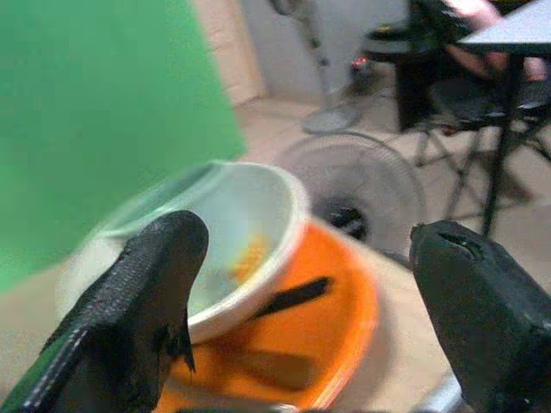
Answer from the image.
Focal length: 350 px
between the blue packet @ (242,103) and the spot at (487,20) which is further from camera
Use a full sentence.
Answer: I can't answer that: there isn't a blue packet in the photo.
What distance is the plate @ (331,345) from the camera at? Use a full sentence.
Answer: The distance from the camera to the plate @ (331,345) is 0.201 metres.
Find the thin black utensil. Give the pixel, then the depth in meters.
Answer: (293,297), 0.242 metres
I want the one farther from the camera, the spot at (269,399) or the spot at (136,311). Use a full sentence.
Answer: Checking the spot at (269,399) against the spot at (136,311), the farther from the camera turns out to be the spot at (269,399).
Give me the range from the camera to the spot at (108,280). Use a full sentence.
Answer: The distance between the lens and the spot at (108,280) is 0.063 metres.
